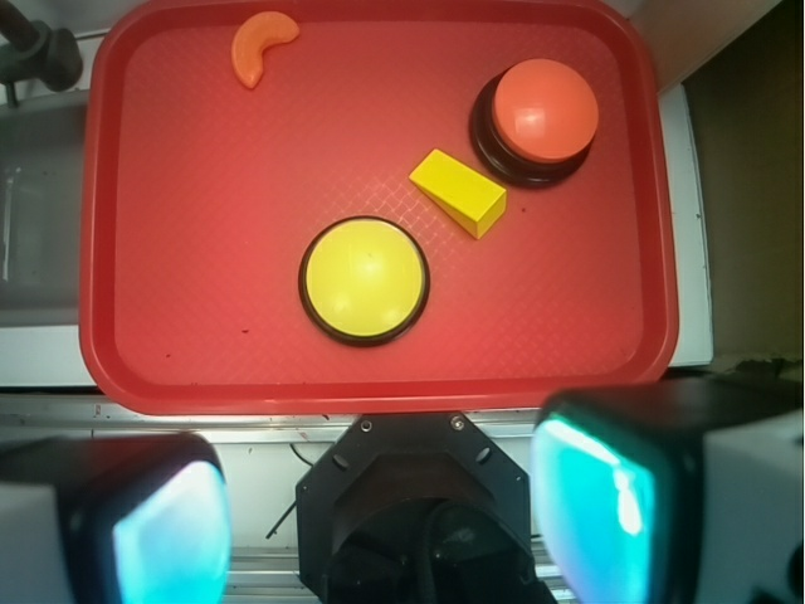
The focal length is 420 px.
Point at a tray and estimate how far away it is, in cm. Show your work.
Pixel: (190, 365)
Edge pixels: (83, 207), (668, 207)
Size in the image = 668 − 83 = 585 px
Actual size ≈ 43.6 cm
Depth = focal length × actual size / size in the image = 420 × 43.6 / 585 = 31.3 cm
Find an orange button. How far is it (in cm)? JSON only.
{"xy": [544, 106], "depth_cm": 27.4}
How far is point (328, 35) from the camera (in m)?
0.316
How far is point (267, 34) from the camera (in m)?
0.306
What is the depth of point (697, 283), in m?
0.330
